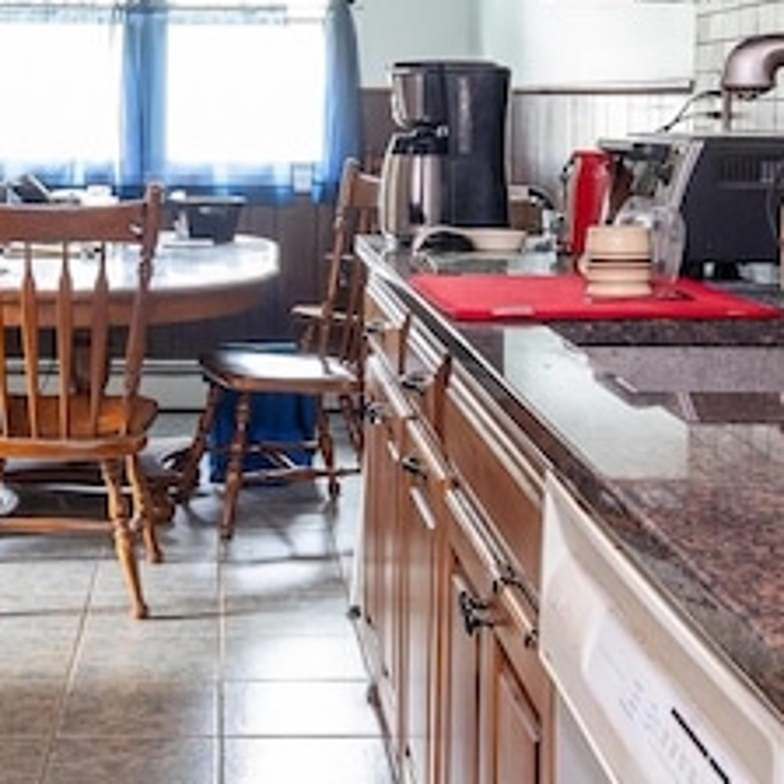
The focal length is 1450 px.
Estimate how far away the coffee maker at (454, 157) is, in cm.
299.4
